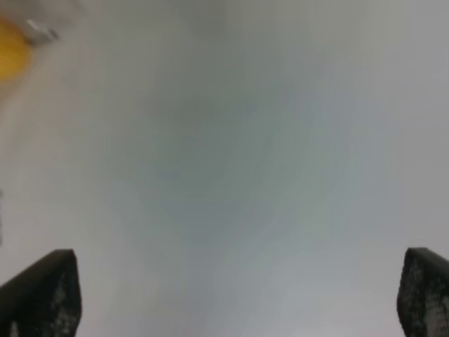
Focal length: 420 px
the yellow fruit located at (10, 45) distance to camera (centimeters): 26.2
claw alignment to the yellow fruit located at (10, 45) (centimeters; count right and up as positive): -13.4, +4.5
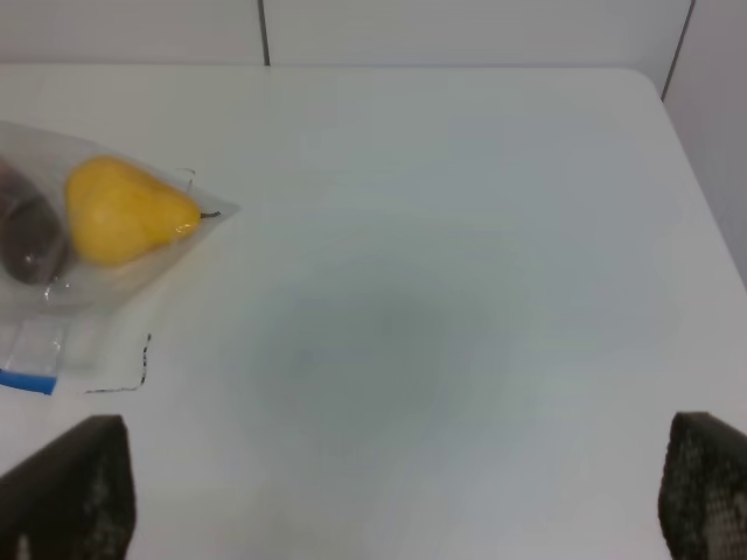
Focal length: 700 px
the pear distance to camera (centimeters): 49.5
